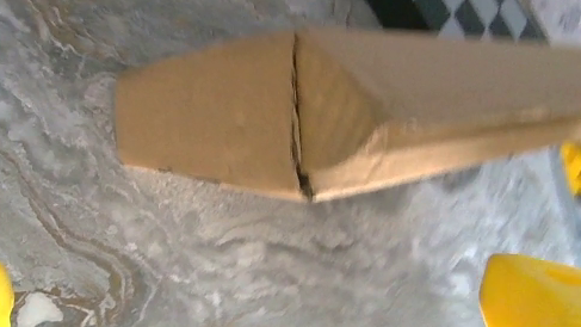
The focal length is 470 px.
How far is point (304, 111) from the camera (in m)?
0.145
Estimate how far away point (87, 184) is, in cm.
26.1
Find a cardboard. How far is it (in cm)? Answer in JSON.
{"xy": [321, 113], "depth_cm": 13.9}
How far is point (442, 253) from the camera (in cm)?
41.7
